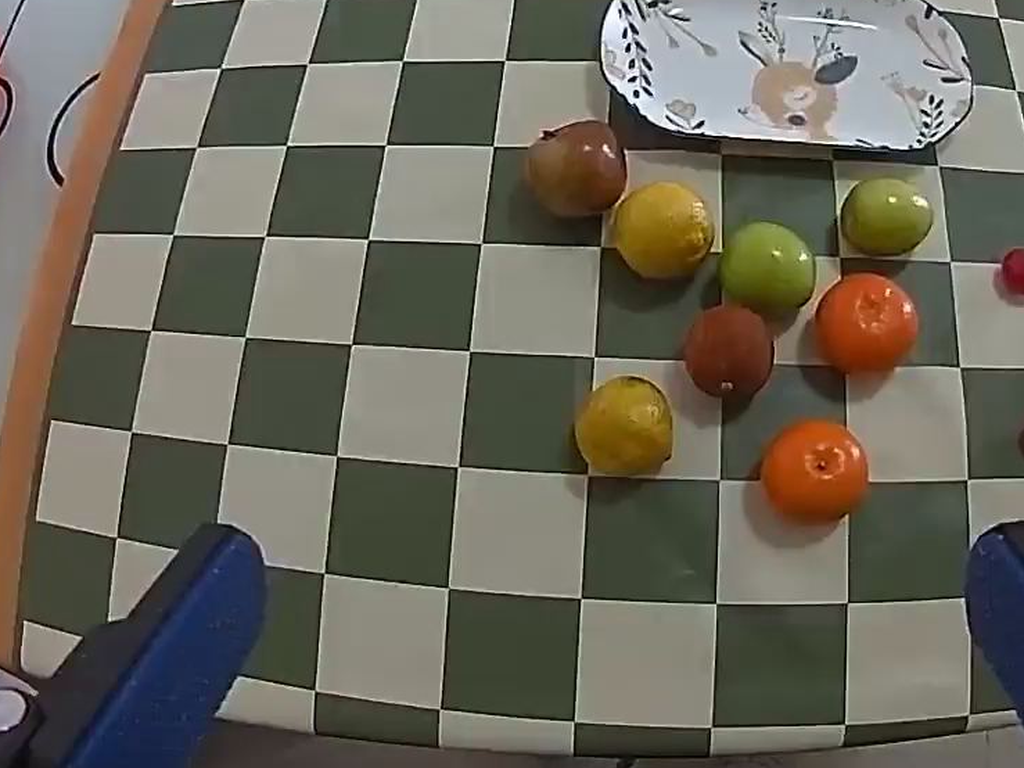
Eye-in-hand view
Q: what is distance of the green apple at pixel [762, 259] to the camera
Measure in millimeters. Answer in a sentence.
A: The green apple at pixel [762, 259] appears at a camera distance of 499 millimetres.
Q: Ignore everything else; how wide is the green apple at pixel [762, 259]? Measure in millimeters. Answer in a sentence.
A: In reality, the green apple at pixel [762, 259] is 56 millimetres wide.
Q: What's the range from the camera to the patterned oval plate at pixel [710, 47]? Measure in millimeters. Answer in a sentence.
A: The estimated depth of the patterned oval plate at pixel [710, 47] from the camera is 608 millimetres.
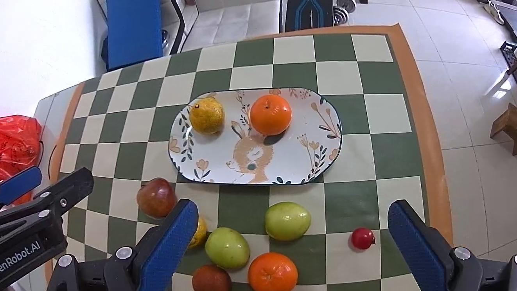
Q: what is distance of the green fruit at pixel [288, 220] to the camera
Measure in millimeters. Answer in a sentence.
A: The green fruit at pixel [288, 220] appears at a camera distance of 284 millimetres.
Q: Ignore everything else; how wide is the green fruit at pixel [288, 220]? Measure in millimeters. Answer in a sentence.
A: In reality, the green fruit at pixel [288, 220] is 58 millimetres wide.
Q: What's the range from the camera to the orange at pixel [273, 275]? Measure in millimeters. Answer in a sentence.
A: The estimated depth of the orange at pixel [273, 275] from the camera is 256 millimetres.
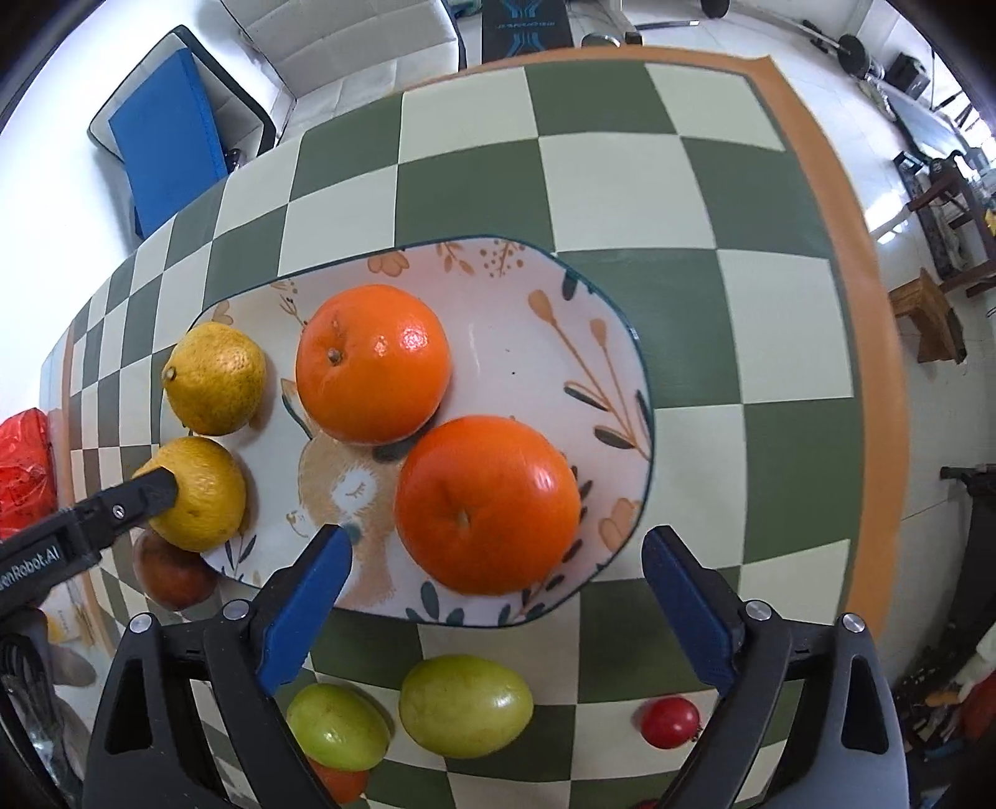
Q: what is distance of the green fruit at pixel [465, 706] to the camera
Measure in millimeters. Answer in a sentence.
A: The green fruit at pixel [465, 706] appears at a camera distance of 124 millimetres.
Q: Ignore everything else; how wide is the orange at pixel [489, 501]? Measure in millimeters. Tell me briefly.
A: In reality, the orange at pixel [489, 501] is 58 millimetres wide.
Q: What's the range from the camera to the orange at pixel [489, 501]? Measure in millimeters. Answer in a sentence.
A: The estimated depth of the orange at pixel [489, 501] from the camera is 108 millimetres.
